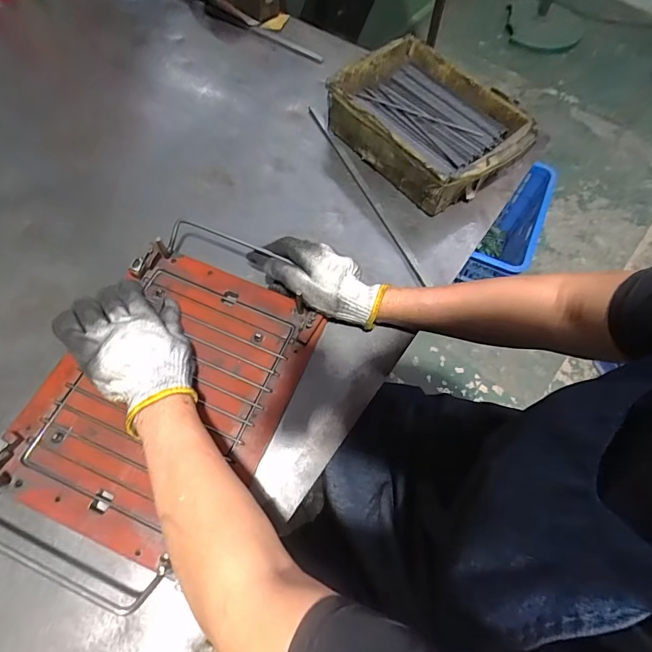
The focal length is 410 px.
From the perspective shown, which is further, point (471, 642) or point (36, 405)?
point (36, 405)

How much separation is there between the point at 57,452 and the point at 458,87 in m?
0.682

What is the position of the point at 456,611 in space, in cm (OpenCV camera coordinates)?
(7.9, 17.4, 25.2)

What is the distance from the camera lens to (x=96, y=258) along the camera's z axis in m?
0.520

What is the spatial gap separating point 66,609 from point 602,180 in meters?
1.917

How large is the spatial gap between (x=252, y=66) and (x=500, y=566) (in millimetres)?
780

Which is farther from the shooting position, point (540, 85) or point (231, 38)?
point (540, 85)

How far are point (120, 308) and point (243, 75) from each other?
482mm

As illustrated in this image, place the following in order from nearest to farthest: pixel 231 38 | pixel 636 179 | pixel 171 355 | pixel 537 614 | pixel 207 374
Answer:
pixel 537 614
pixel 171 355
pixel 207 374
pixel 231 38
pixel 636 179

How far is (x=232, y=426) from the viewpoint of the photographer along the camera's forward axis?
428 mm

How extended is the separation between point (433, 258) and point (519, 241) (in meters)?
0.927

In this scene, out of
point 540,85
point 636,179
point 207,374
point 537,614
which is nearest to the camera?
point 537,614

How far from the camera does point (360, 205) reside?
0.564 meters

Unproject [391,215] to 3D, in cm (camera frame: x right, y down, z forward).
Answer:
(8.9, -15.2, 56.3)

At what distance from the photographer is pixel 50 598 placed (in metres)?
0.368

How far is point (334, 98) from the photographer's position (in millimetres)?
569

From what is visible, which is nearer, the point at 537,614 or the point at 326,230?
the point at 537,614

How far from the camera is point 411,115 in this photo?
581 millimetres

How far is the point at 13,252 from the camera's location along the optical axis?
19.53 inches

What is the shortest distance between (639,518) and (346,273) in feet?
1.075

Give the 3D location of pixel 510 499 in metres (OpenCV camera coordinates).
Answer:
(0.125, 0.118, 0.279)

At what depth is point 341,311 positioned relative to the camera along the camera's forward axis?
1.491 feet

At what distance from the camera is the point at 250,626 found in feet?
0.705
